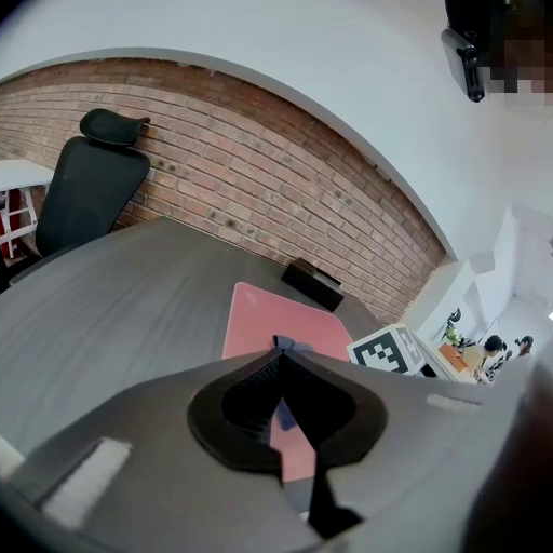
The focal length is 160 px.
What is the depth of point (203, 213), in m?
0.66
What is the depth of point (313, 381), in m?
0.07
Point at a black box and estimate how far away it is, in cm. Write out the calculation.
Location: (320, 286)
Edge pixels: (287, 266), (341, 300)
Apparent span = sqrt((341 - 287)^2 + (300 - 266)^2) = 64 px
True span ≈ 24.7 cm
Distance = focal length * true span / apparent span = 160 * 24.7 / 64 = 61.8 cm
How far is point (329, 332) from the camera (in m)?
0.47
